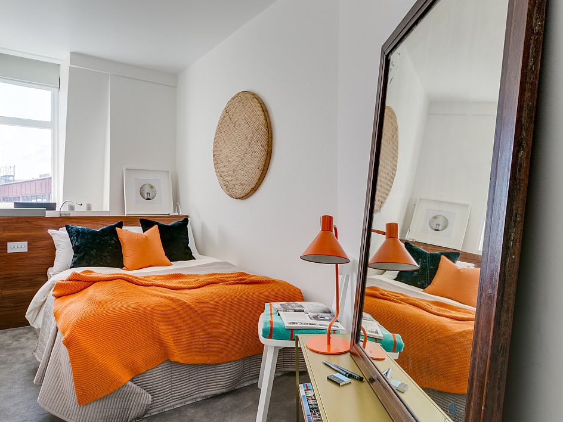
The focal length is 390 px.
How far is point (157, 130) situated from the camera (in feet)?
14.3

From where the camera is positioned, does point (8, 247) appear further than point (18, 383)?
Yes

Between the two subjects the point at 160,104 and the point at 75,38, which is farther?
the point at 160,104

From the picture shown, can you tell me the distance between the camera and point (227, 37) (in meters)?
3.52

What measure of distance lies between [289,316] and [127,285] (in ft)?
3.66

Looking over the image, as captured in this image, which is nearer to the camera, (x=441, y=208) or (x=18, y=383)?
(x=441, y=208)

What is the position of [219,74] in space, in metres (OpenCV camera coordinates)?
(-0.58, -1.28, 3.65)

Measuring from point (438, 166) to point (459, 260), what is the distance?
25 cm

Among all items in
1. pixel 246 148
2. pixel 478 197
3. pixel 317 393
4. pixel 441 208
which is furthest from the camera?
pixel 246 148

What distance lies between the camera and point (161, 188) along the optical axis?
14.3 ft

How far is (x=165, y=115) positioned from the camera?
4426 millimetres

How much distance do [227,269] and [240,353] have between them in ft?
3.36

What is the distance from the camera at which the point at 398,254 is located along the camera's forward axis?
3.83 ft

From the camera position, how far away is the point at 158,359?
202 cm

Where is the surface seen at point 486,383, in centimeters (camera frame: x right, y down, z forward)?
(33, 28, 66)

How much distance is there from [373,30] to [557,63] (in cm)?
136

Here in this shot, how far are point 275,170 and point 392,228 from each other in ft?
5.84

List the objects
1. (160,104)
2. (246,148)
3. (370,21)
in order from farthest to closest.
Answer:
(160,104), (246,148), (370,21)

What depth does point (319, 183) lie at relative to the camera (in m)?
2.52

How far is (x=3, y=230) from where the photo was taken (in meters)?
3.24

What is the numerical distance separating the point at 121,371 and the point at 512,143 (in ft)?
6.20

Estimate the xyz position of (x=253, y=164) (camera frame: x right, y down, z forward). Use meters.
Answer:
(-0.22, -0.37, 3.10)

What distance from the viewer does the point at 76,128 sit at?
396cm
